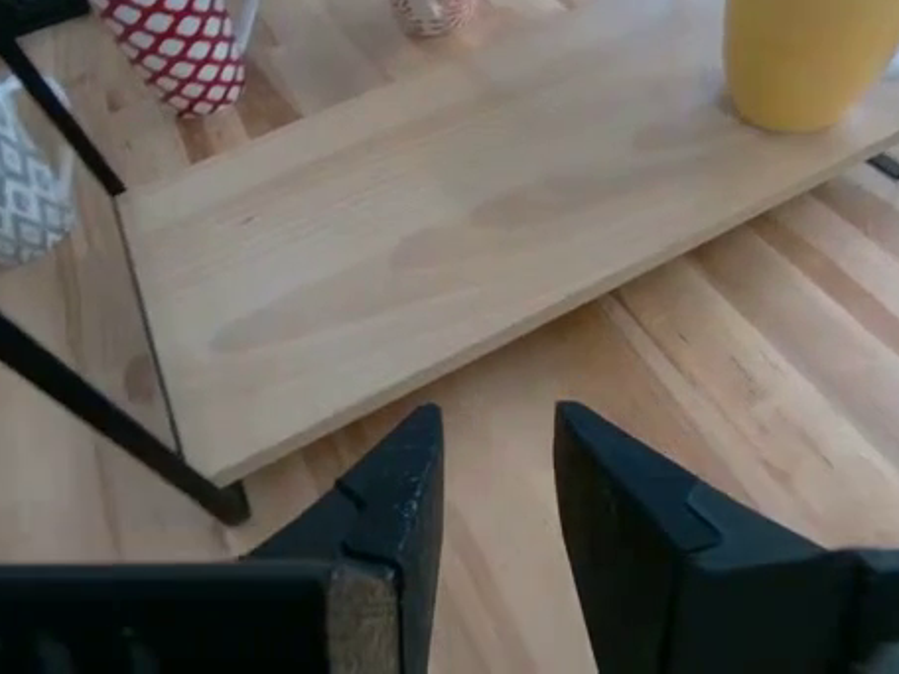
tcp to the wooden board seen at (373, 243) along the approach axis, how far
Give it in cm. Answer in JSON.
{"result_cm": 21.5}
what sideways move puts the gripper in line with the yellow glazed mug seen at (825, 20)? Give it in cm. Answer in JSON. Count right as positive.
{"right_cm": 15.0}
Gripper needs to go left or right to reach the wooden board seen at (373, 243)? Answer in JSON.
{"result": "left"}
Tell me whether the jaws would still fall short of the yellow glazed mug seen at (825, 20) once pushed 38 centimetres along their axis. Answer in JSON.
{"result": false}
